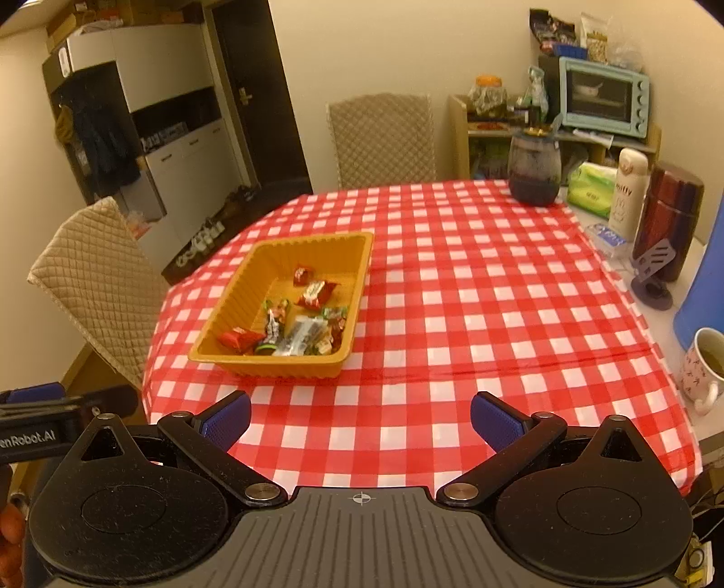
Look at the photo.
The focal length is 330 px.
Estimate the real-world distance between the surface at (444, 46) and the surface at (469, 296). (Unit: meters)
1.344

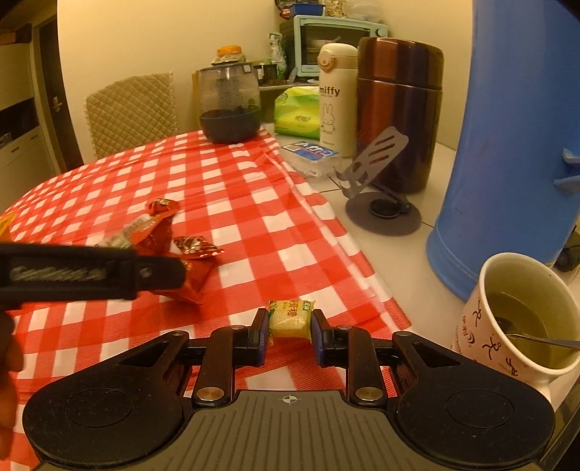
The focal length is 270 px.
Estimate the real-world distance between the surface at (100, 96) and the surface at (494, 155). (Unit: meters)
1.349

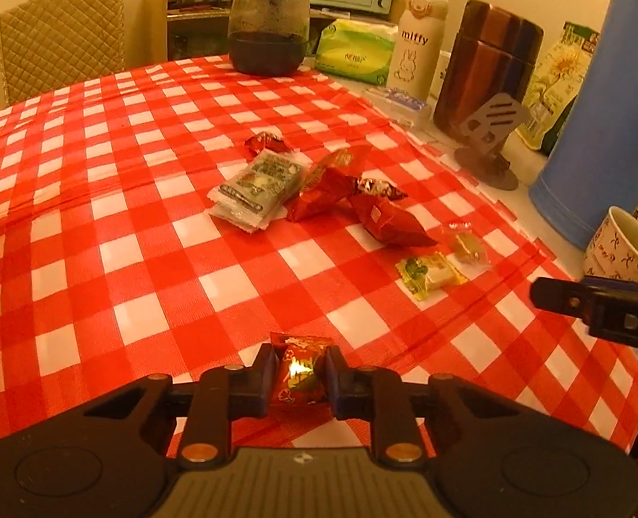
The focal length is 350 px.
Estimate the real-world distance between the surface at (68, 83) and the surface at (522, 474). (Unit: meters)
1.262

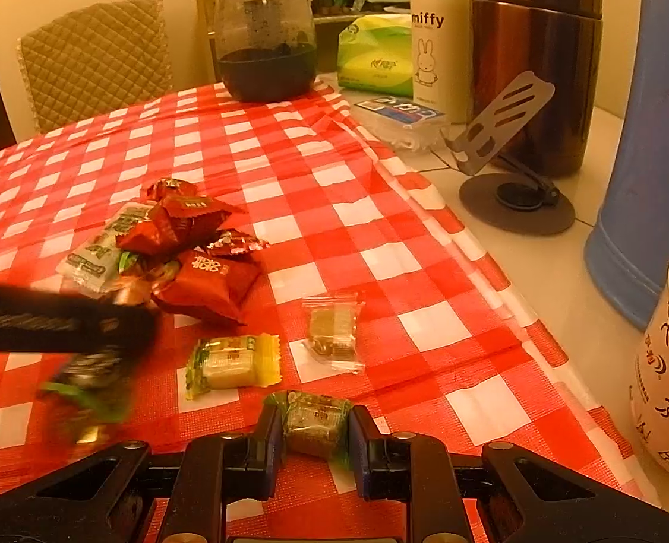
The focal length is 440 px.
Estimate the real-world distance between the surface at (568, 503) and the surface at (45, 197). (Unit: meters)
0.471

